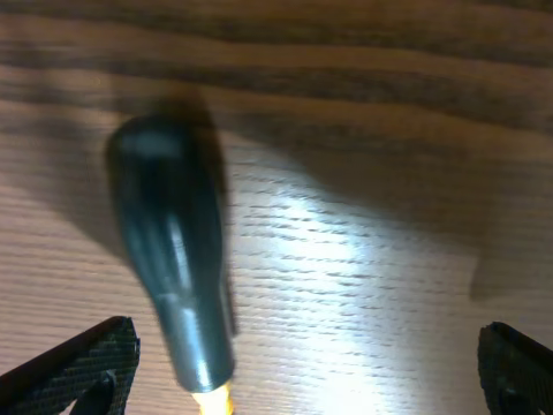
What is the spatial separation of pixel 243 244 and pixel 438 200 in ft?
0.170

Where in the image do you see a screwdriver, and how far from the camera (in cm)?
(174, 277), 8.8 cm

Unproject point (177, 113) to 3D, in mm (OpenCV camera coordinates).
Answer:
(-22, -21, 87)

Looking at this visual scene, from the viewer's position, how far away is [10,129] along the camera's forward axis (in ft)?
0.311

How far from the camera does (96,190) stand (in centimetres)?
10.0

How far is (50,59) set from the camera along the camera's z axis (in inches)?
3.32

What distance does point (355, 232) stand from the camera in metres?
0.096

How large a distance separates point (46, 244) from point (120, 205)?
0.043 metres

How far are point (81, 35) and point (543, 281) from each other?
12.8 cm

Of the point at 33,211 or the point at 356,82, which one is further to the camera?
the point at 33,211

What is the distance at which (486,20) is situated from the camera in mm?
68

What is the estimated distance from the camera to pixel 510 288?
9.9 centimetres

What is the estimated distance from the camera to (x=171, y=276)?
0.087 metres

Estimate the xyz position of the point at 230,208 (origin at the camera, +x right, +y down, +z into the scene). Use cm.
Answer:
(-1.1, 0.0, 9.8)

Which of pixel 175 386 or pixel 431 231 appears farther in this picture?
pixel 175 386

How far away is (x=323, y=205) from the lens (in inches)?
3.68

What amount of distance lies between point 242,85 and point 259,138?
0.012 meters
